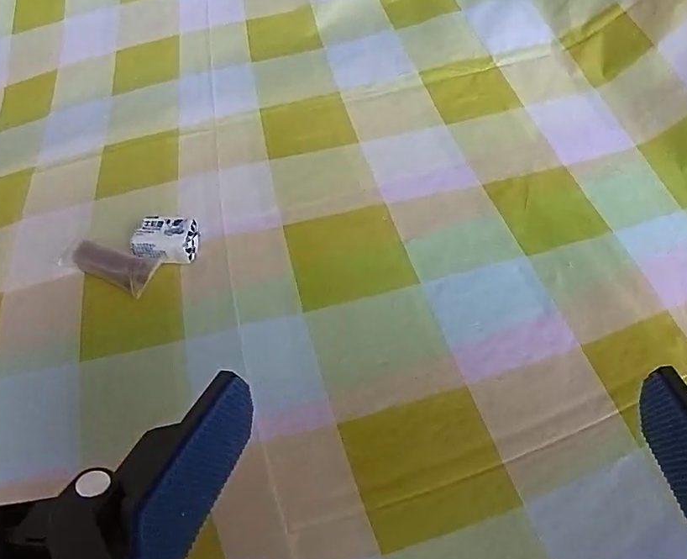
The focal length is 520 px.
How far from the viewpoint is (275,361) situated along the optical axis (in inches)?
8.71

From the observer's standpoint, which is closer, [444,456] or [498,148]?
[444,456]

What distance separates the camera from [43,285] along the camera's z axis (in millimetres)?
253

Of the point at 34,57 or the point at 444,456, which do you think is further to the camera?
the point at 34,57

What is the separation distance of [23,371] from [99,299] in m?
0.056

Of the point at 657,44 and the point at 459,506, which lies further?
the point at 657,44

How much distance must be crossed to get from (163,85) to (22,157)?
121mm

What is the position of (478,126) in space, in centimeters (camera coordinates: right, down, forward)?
(8.3, -9.6, 30.8)

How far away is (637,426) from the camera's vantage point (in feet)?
0.619

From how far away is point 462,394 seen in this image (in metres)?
0.207

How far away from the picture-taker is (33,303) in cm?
24.5

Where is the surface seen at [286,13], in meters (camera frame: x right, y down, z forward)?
(-0.055, -0.215, 0.386)

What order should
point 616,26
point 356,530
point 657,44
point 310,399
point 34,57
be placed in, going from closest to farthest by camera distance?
point 356,530 < point 310,399 < point 657,44 < point 616,26 < point 34,57

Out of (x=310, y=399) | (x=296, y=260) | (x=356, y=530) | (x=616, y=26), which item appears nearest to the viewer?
(x=356, y=530)

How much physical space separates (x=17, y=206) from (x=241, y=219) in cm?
16.6

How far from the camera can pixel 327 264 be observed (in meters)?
0.253

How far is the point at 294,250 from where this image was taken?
10.22 inches

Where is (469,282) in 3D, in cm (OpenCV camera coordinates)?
(5.9, 0.1, 24.1)

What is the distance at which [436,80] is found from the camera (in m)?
0.334

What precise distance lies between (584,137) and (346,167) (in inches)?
6.01

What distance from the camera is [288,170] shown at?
0.973ft

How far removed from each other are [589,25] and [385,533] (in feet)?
1.174
